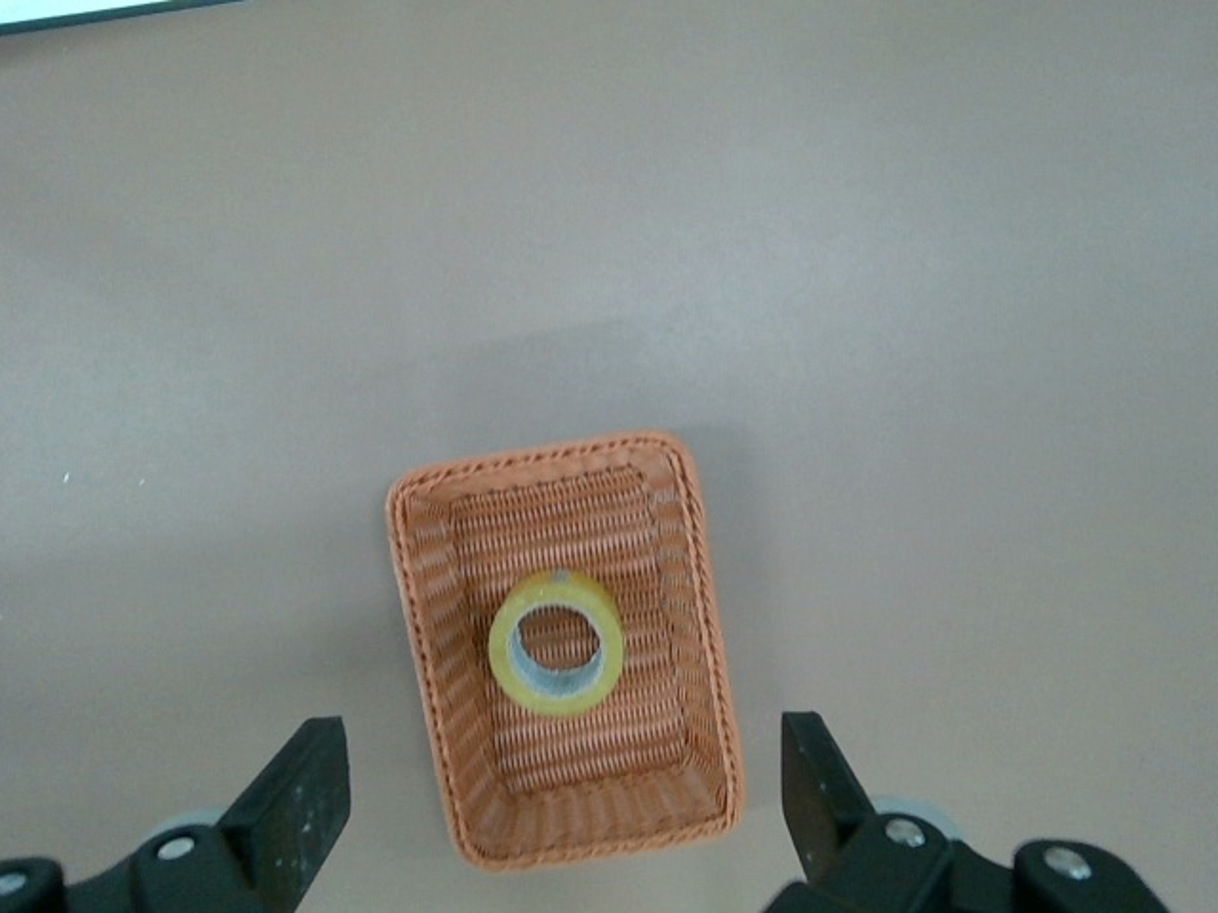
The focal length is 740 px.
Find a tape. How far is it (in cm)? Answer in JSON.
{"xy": [556, 693], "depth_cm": 60.7}
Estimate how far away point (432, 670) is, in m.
0.59
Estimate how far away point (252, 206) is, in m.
0.61
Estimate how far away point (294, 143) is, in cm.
60.2
